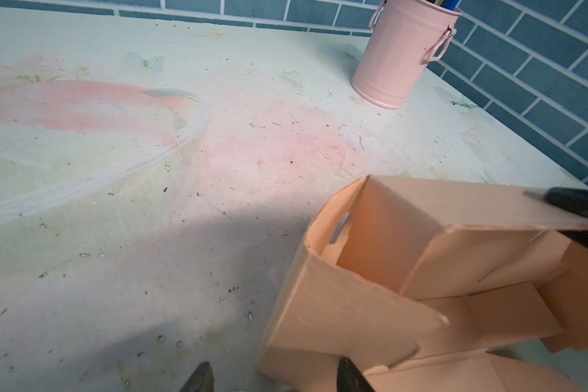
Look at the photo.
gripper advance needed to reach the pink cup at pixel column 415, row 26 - 32 cm.
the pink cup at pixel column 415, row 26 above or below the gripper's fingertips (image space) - Above.
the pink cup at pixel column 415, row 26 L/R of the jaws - Right.
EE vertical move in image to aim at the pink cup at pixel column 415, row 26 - Up.
